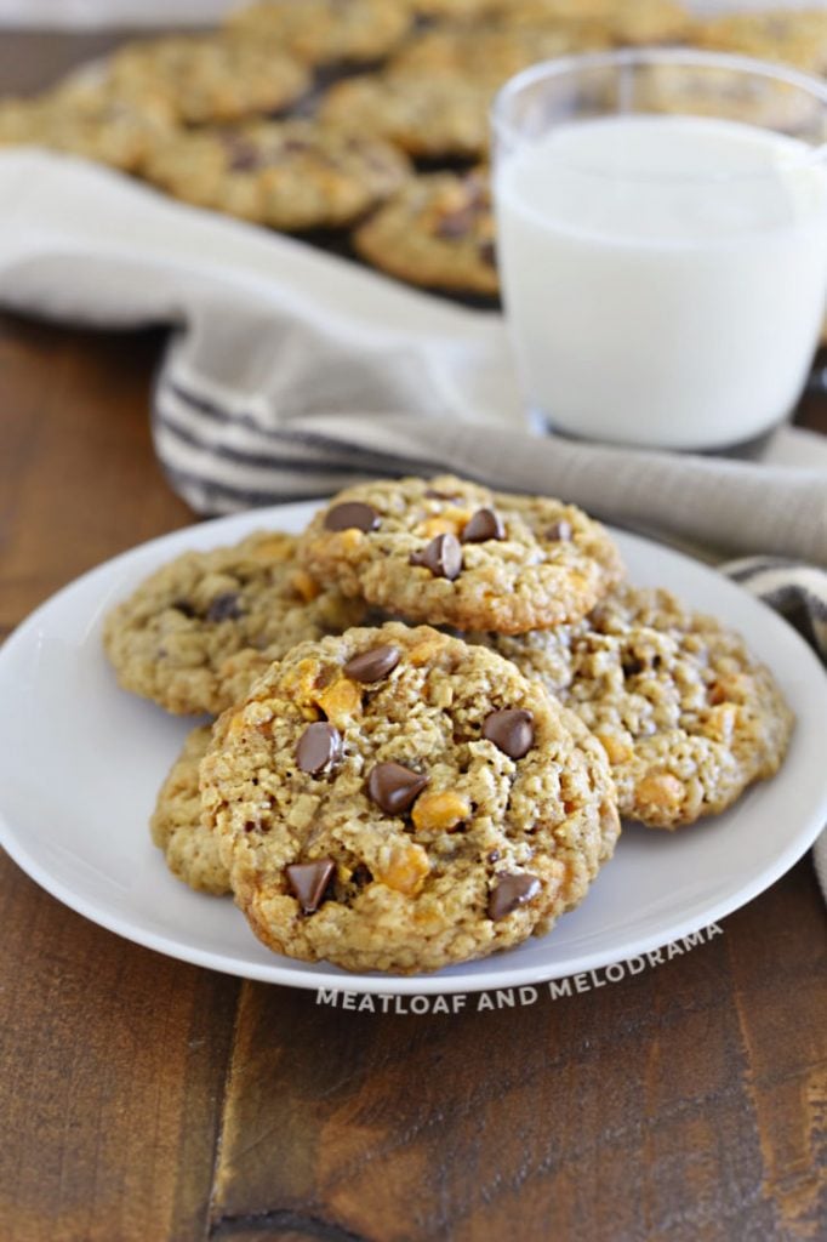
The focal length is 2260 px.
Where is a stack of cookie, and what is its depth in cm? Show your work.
Location: (432, 719)
Endpoints: (130, 689), (780, 705)
Apparent span = √((780 − 130)² + (705 − 689)²) = 650 px
Physical span ≈ 13.3 cm
Depth = focal length × physical span / apparent span = 2260 × 13.3 / 650 = 46.2 cm
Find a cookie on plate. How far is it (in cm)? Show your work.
Location: (406, 801)
Endpoints: (201, 786), (615, 816)
Apparent span = √((615 − 201)² + (816 − 786)²) = 415 px
Physical span ≈ 8.1 cm
Depth = focal length × physical span / apparent span = 2260 × 8.1 / 415 = 44.1 cm
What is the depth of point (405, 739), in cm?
44.6
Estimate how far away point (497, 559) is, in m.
0.488
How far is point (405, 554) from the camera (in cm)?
48.6
